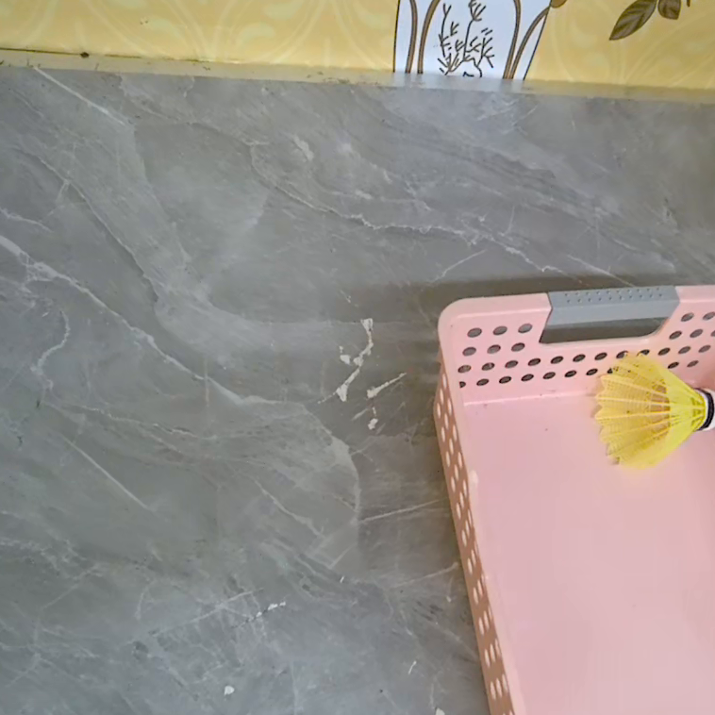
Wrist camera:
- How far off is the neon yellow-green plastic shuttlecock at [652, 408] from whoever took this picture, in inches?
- 15.1 inches, roughly.
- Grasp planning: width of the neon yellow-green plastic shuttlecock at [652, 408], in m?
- Something like 0.059 meters.
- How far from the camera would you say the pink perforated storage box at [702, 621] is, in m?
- It's about 0.371 meters away.
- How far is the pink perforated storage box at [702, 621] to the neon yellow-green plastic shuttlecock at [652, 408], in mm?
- I'd say 121 millimeters.
